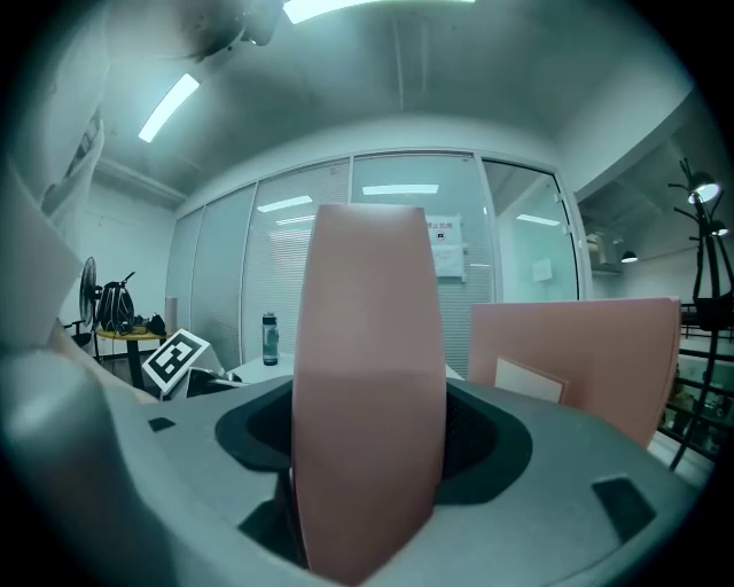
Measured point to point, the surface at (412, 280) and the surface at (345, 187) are 154.0 cm apart.
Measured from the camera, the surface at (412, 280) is 9.8 cm away.
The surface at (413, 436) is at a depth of 7.6 cm.
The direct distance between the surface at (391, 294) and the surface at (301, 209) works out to 162.8 cm.
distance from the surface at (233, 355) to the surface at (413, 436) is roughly 210.2 cm
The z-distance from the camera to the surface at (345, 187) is 133.8 cm.
